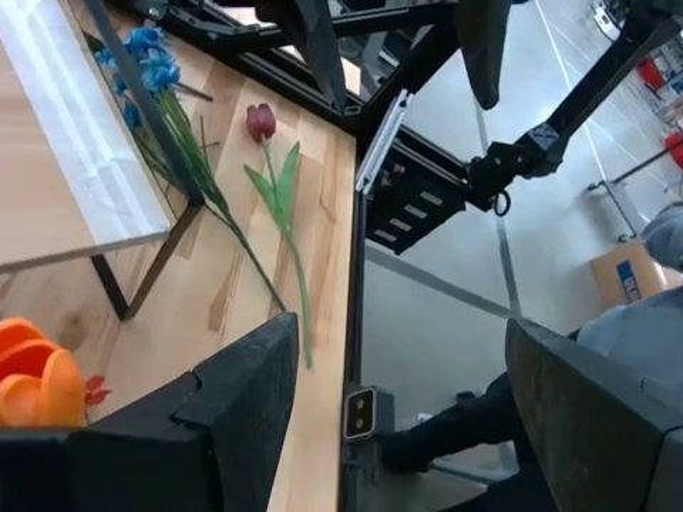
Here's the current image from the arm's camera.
Going 90 cm along the direction the fingers point: short of the stem near (289,236) still? True or false?
Answer:
False
For the next grasp on the stem near (289,236), shift left or shift right?
Answer:
Left
